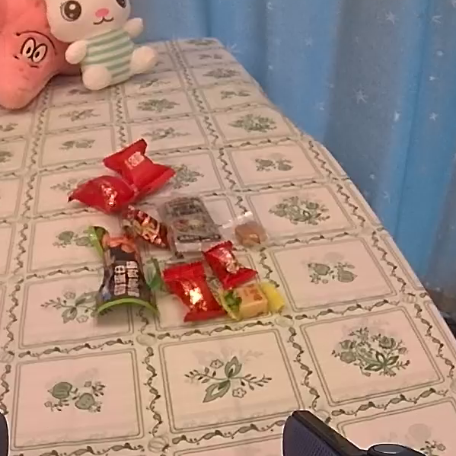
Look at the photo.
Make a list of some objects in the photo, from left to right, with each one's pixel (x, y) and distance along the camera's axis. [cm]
- red snack packet: [110, 194], 51.1 cm
- black snack package: [124, 282], 43.3 cm
- red snack packet: [131, 162], 55.1 cm
- red snack packet: [145, 227], 47.4 cm
- red snack packet: [187, 281], 41.8 cm
- red snack packet: [221, 258], 43.6 cm
- yellow snack packet: [247, 301], 40.9 cm

